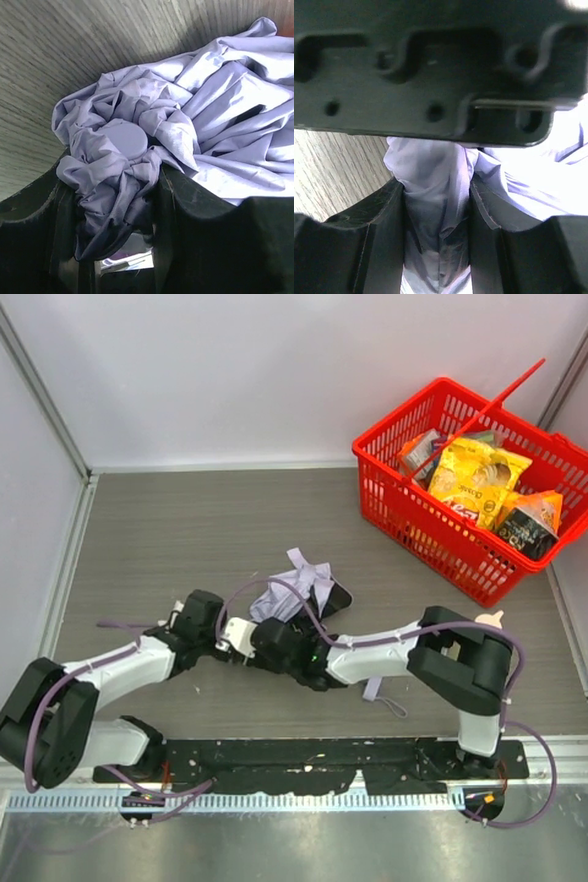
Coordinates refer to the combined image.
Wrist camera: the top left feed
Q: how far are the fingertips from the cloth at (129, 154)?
5 cm
